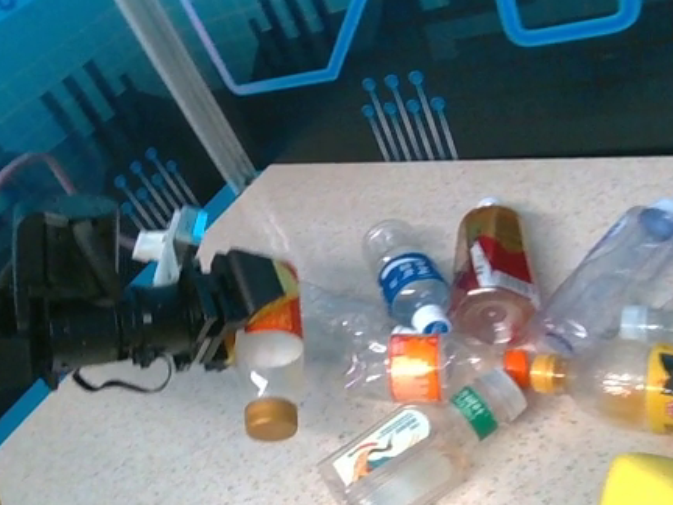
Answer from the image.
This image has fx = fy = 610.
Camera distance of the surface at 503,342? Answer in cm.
It's roughly 53.9 cm from the lens.
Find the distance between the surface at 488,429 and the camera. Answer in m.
Estimated at 0.466 m.
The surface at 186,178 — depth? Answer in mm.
Its depth is about 1040 mm.
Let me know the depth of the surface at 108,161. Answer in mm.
About 924 mm.
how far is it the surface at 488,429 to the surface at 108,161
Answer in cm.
I'd say 71.1 cm.
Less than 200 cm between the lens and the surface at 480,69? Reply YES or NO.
YES
